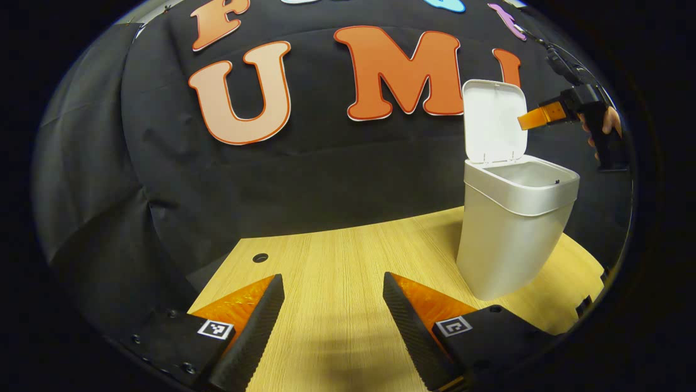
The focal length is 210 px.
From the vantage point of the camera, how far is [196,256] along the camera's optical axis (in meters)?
0.60

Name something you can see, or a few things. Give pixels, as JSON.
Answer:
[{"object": "white bin", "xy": [512, 231]}, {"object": "wooden table", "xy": [345, 262]}]

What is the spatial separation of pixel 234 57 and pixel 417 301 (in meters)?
0.67

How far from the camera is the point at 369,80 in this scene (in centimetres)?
43.5

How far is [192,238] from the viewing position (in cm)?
57.4

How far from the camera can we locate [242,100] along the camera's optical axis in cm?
43.2

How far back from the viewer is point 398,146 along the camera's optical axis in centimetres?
53.3

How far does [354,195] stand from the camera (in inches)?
23.62

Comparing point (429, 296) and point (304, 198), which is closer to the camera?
point (429, 296)

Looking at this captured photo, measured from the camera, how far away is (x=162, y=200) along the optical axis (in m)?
0.49

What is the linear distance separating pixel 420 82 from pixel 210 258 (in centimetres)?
97.0

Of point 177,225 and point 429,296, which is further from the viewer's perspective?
point 177,225

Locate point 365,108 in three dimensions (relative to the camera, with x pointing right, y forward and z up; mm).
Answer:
(48, 471, 252)

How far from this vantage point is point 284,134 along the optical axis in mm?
491

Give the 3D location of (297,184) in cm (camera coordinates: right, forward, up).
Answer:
(-14.5, 56.3, 3.8)

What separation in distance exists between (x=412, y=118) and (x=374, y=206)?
0.31 metres

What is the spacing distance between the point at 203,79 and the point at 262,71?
191 mm

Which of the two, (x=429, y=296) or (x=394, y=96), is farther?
(x=394, y=96)
